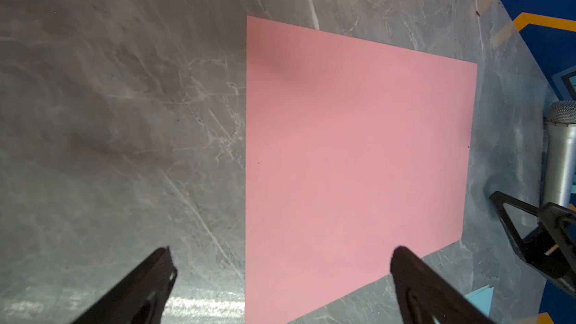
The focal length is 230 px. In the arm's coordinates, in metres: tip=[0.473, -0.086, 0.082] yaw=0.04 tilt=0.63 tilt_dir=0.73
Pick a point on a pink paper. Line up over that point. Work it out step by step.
Pink paper: pixel (360, 110)
Going straight down, the gripper lands at: (235, 204)
Error right in the picture ≈ 0.110 m
Error up in the picture ≈ 0.056 m
Picture right, in the arm's axes = (cos(yaw), sin(yaw)) = (cos(0.04), sin(0.04)) = (0.999, 0.040)
Picture up, in the arm's axes = (-sin(yaw), cos(yaw)) = (-0.040, 0.999)
Move = error right × picture right + error up × picture up = 0.110 × (0.999, 0.040) + 0.056 × (-0.040, 0.999) = (0.108, 0.060) m
New position = tip + move = (0.473, -0.086) + (0.108, 0.060) = (0.581, -0.026) m
Distance to move = √(0.108² + 0.060²) = 0.124 m
Lined up to begin with (within 0.02 m)? 0.124 ≥ 0.02, so no
